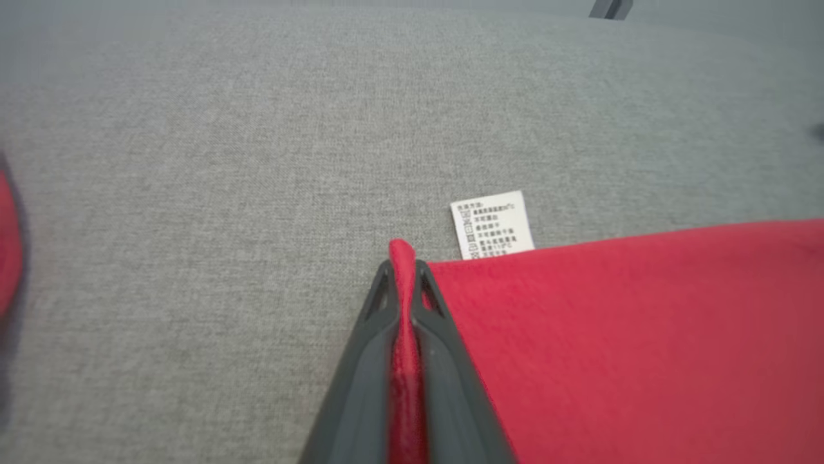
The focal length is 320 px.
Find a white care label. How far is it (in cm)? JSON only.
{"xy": [492, 227], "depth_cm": 11.4}
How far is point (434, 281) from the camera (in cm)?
9.3
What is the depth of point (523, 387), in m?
0.09
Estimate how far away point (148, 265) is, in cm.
10.4
